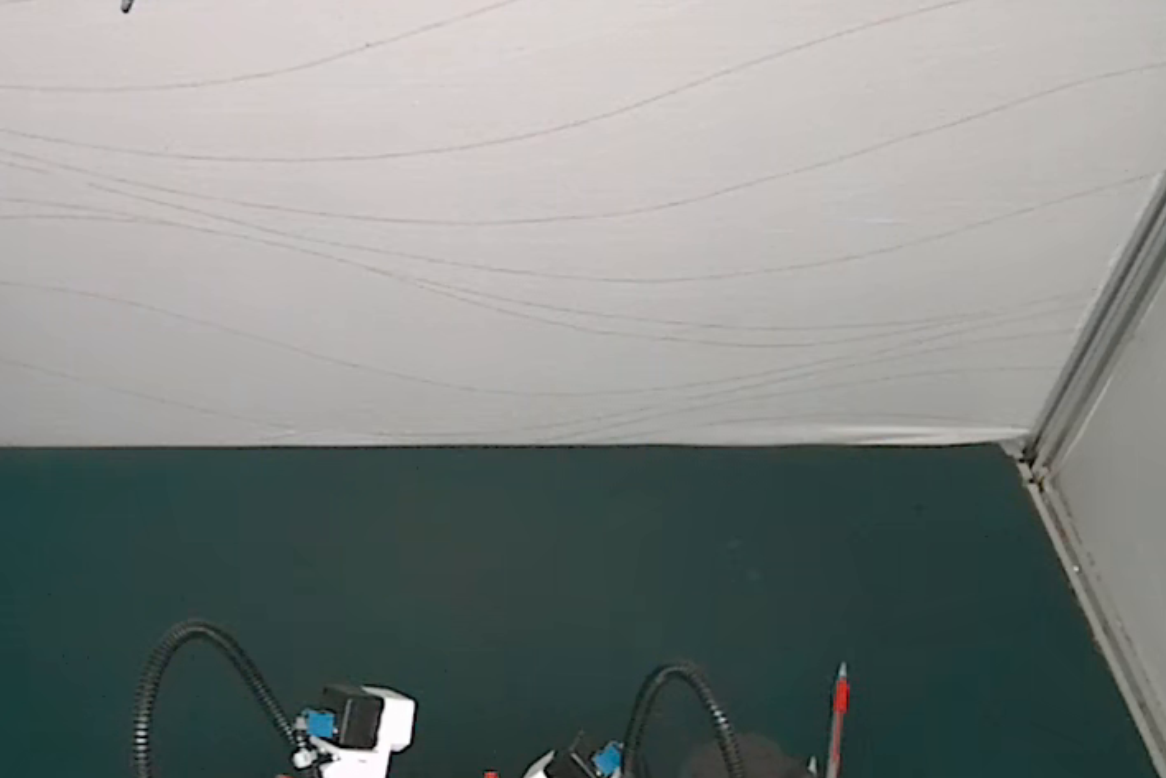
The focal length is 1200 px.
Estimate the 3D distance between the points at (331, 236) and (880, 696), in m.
0.633
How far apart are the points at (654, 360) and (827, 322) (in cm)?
17.0
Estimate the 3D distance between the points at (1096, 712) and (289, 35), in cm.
88.5
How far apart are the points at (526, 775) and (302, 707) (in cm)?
15.2
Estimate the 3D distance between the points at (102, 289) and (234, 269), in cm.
12.7
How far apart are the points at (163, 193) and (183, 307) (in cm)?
11.8
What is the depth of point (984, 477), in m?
1.249
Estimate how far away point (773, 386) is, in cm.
121.5
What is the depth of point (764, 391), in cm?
121.8
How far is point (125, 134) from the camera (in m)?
0.999
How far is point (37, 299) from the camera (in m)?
1.122
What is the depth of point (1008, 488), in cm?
124.7
